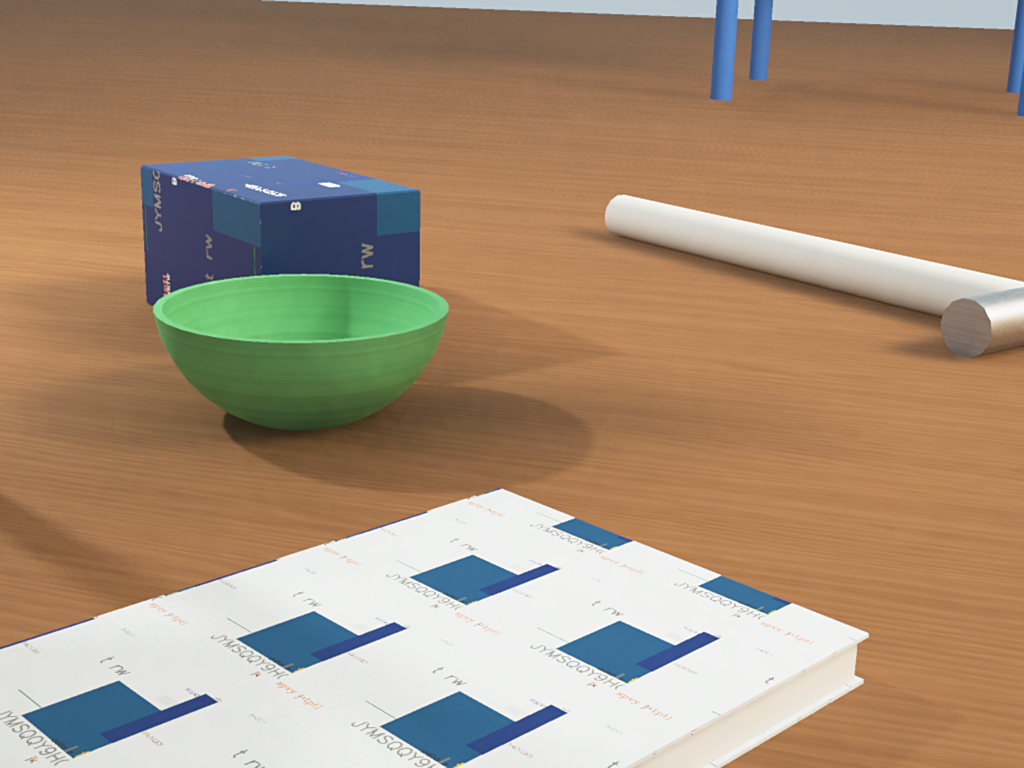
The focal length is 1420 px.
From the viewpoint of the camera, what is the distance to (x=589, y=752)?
0.28 m

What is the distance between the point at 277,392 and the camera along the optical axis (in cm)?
48.0

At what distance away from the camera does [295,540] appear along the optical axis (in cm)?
41.3

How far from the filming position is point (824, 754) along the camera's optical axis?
0.31m

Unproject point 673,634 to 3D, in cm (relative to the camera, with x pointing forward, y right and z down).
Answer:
(33.2, 3.8, 5.9)

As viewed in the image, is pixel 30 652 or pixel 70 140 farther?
pixel 70 140

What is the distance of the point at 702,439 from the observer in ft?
1.68

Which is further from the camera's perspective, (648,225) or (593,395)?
(648,225)

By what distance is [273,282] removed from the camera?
56.4cm

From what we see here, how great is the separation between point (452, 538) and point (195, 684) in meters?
0.10

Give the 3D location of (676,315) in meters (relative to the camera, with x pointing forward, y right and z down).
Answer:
(0.692, 0.080, -0.033)

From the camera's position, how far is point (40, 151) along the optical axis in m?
1.19

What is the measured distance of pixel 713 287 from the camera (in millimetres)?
756

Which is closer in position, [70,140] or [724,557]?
[724,557]

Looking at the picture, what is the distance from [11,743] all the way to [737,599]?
17.2cm

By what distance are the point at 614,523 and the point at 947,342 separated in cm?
27.1

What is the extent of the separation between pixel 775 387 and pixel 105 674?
0.34 m
